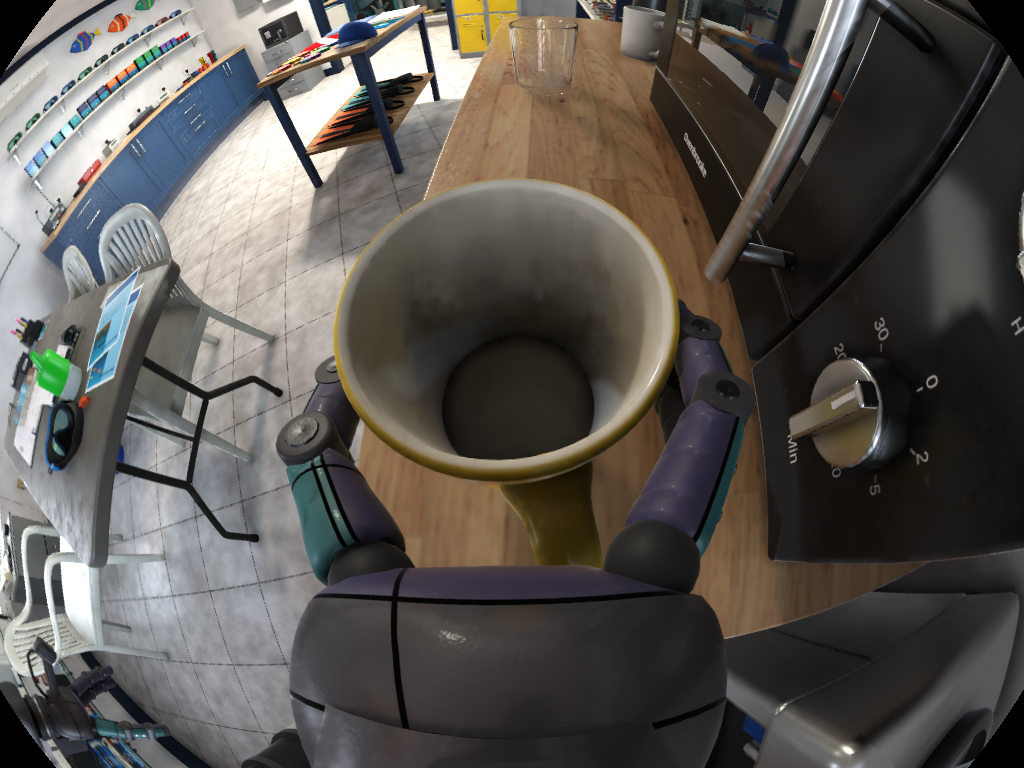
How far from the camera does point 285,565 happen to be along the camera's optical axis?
3.178ft

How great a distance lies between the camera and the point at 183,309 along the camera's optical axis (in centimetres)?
89.1

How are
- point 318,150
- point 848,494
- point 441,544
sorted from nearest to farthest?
point 848,494 → point 441,544 → point 318,150

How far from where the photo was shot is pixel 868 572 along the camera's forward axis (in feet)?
0.439

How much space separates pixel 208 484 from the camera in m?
1.079

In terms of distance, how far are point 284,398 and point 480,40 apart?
349.8 centimetres

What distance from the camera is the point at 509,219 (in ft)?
0.329

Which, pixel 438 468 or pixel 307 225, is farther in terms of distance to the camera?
pixel 307 225

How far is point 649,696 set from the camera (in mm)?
21

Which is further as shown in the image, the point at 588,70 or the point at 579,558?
the point at 588,70

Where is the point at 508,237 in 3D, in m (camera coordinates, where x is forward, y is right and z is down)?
(0.108, -0.001, -0.047)

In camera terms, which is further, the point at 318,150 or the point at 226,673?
the point at 318,150

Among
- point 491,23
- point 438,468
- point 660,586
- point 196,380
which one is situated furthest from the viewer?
point 491,23

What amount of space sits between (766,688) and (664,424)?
0.274 meters

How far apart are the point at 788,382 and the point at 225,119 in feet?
16.034

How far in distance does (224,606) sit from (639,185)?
5.688ft

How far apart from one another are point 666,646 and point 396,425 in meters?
0.062

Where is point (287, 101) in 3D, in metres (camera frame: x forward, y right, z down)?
(2.575, -2.518, -3.168)

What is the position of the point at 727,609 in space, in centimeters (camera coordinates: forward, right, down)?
(14.3, 11.7, 12.2)

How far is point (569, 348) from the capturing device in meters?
0.160

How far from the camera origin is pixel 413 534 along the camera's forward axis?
170 mm

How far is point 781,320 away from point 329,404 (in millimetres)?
195

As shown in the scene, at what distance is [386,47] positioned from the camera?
3.019 meters
